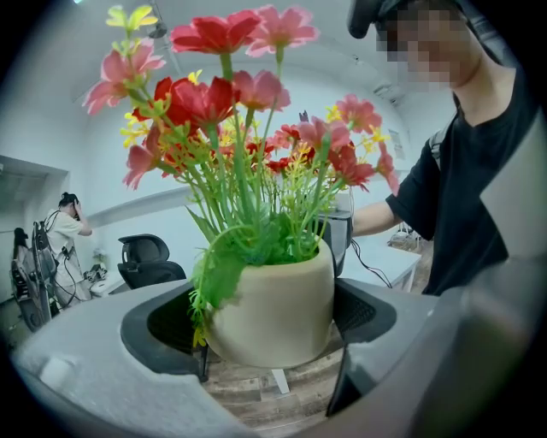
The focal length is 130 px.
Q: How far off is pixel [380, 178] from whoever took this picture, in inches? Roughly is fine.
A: That's 68 in.
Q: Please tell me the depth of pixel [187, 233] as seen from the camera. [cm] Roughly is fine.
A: Its depth is about 121 cm.
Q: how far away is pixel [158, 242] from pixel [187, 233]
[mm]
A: Roughly 727 mm in a straight line.
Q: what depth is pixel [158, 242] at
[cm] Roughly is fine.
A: It's about 54 cm away.
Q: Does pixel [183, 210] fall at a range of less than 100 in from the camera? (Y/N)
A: Y
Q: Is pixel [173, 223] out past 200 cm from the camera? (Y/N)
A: N
